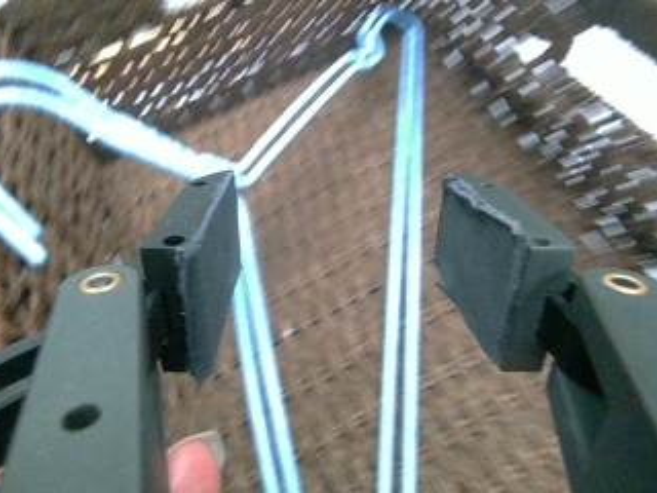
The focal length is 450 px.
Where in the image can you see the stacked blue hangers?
[257, 339]

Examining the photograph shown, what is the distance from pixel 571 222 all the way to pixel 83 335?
25.0 centimetres

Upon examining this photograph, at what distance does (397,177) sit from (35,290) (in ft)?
0.64

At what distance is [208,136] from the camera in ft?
0.98

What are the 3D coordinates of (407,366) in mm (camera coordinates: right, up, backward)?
(38, -58, -216)

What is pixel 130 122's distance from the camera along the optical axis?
0.29 metres

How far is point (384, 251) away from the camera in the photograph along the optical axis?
24.7 centimetres

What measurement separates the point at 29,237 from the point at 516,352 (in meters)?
0.15

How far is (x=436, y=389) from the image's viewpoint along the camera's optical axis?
210 mm

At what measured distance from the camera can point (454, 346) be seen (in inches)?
8.62

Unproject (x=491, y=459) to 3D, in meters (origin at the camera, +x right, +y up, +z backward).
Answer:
(0.070, -0.092, -0.194)

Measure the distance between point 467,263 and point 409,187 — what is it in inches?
6.58

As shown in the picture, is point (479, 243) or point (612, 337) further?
point (479, 243)

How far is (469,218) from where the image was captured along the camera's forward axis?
101 millimetres

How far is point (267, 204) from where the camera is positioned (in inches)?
10.56

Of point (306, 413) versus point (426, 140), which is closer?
point (306, 413)

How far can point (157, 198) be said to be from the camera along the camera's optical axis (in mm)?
276

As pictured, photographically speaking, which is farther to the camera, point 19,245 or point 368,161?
point 368,161
